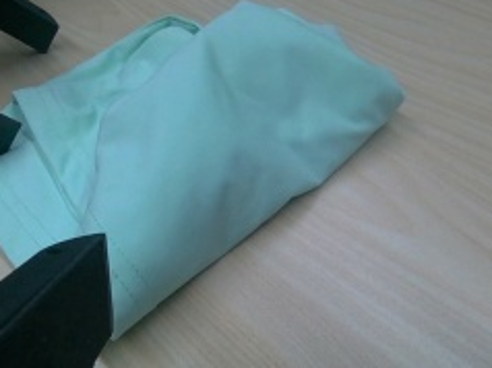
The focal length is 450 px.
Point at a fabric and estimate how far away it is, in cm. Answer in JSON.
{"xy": [209, 118], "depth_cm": 16.5}
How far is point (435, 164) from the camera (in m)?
0.199
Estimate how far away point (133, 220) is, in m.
0.146
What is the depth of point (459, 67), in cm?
24.3
